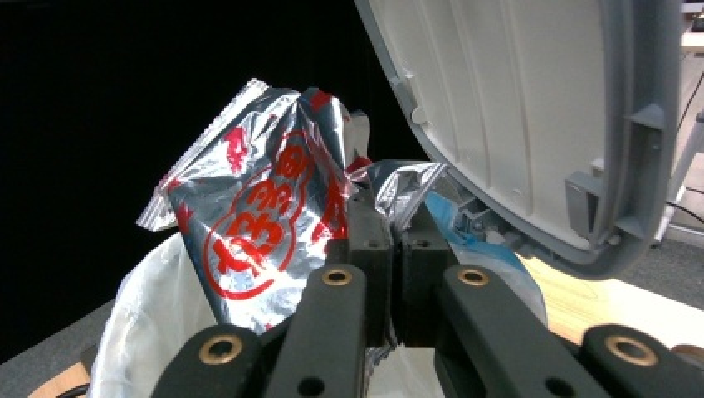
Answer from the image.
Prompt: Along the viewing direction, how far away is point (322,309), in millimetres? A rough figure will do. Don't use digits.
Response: sixty-two millimetres

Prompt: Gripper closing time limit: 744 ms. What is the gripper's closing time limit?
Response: The closing time limit is 744 ms.

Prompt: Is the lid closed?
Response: No, the lid is raised open.

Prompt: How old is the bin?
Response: The photo can't show how old the bin is.

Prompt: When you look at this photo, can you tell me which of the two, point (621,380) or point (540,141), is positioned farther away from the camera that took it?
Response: point (540,141)

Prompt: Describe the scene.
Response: A dark gripper holds a shiny silver wrapper with red printing over an open bin with a whitish liner. The bin's grey lid is raised on the right, and there is a light wooden surface beneath it. The upper left background is black.

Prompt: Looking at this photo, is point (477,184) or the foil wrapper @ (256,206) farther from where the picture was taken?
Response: point (477,184)

